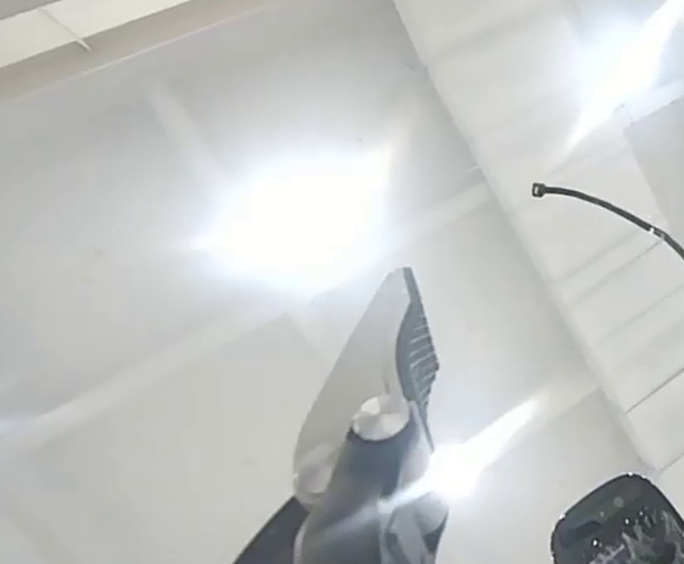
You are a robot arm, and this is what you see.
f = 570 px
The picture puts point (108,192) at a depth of 2.62 metres.
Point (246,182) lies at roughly 2.55 metres from the camera.
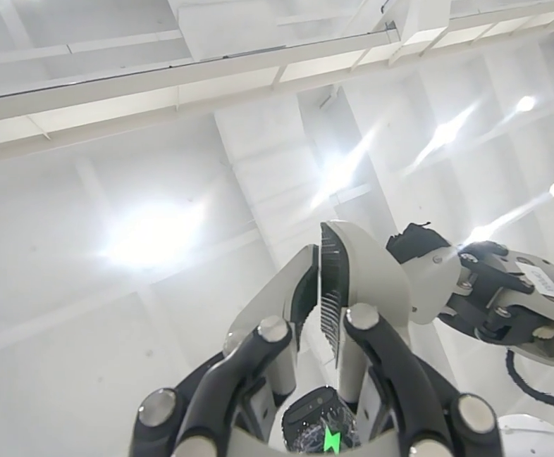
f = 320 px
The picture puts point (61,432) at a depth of 2.15 metres.
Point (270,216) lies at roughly 2.37 metres from the camera.
